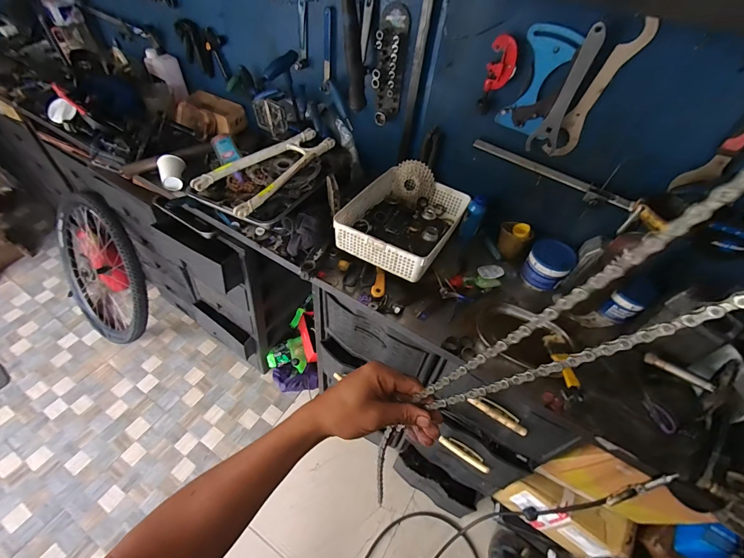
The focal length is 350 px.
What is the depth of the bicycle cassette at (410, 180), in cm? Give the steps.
Edge pixels: (413, 159), (413, 206)
True span across the view ≈ 13.3 cm
Span in pixels = 206 - 159 = 47 px
Depth = focal length * true span / span in pixels = 350 * 13.3 / 47 = 99.0 cm
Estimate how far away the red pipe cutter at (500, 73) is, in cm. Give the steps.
Edge pixels: (506, 33), (483, 114)
True span across the view ≈ 17.8 cm
Span in pixels = sqrt((506 - 483)^2 + (114 - 33)^2) = 84 px
Depth = focal length * true span / span in pixels = 350 * 17.8 / 84 = 74.2 cm
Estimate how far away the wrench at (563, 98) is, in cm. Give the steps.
Edge pixels: (599, 21), (543, 149)
True span across the view ≈ 28.0 cm
Span in pixels = sqrt((599 - 543)^2 + (149 - 21)^2) = 140 px
Depth = focal length * true span / span in pixels = 350 * 28.0 / 140 = 70.0 cm
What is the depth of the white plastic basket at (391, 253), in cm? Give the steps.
Edge pixels: (349, 201), (444, 246)
True span across the view ≈ 27.4 cm
Span in pixels = sqrt((444 - 349)^2 + (246 - 201)^2) = 105 px
Depth = focal length * true span / span in pixels = 350 * 27.4 / 105 = 91.3 cm
